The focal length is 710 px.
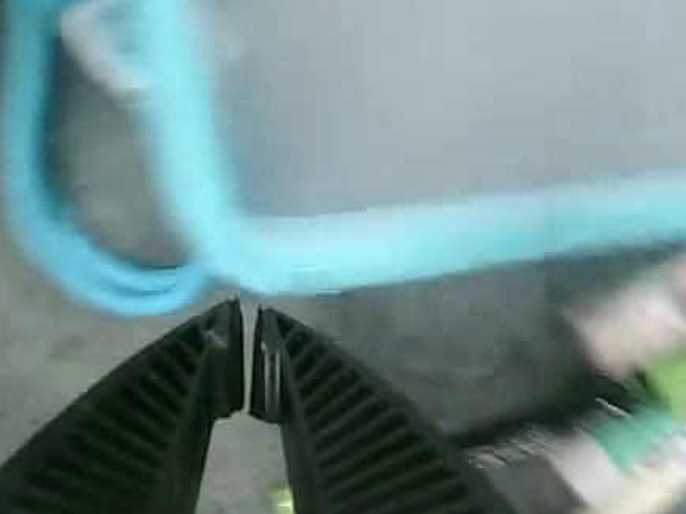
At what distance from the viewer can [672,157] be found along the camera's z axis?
0.613 feet

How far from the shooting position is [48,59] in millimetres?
154

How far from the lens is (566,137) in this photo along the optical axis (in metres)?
0.180

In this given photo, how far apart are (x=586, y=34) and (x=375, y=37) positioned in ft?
0.170

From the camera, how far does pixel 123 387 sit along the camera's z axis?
0.343ft

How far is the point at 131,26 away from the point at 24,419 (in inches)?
3.84

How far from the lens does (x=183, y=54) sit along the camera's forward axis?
15.8 centimetres

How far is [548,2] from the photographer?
6.71 inches

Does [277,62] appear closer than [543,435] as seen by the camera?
Yes

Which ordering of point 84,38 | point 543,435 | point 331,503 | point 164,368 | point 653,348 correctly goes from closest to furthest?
1. point 331,503
2. point 164,368
3. point 84,38
4. point 653,348
5. point 543,435

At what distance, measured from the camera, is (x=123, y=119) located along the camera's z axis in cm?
16.0

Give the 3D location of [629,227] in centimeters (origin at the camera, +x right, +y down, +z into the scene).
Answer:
(7.4, -0.8, 18.9)

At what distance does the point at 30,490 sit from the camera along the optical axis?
0.277 ft

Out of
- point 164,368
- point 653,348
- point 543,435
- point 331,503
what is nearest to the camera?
point 331,503

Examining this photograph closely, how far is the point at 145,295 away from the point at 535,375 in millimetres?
104

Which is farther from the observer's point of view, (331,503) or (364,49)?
(364,49)

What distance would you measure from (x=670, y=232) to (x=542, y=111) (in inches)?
1.94

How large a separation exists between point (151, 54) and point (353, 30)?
4.7cm

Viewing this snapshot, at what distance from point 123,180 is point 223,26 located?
4.2 cm

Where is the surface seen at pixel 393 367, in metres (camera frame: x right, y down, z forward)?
(0.013, 0.028, 0.188)

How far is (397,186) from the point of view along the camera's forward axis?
17.6 centimetres

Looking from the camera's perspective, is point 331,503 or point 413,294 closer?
point 331,503

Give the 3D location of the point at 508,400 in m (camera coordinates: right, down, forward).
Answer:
(0.044, 0.038, 0.196)
